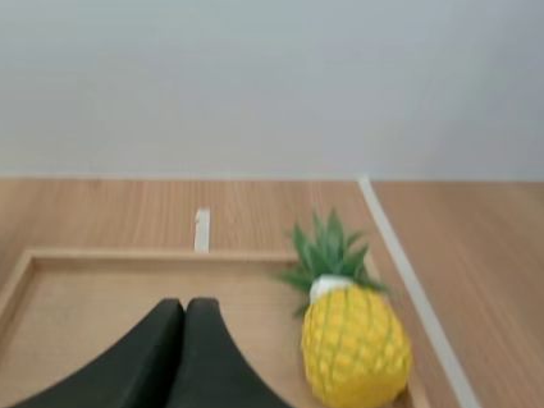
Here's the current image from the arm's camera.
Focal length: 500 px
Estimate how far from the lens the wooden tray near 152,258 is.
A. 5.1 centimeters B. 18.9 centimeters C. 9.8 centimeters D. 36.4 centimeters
D
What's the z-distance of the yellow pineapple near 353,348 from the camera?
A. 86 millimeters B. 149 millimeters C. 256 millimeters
C
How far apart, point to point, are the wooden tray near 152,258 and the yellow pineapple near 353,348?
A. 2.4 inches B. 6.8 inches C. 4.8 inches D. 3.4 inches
B
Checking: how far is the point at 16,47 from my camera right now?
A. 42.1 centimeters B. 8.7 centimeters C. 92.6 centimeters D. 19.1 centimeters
A
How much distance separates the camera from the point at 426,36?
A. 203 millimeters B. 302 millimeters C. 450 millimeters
C
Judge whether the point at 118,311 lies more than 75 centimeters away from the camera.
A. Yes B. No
B
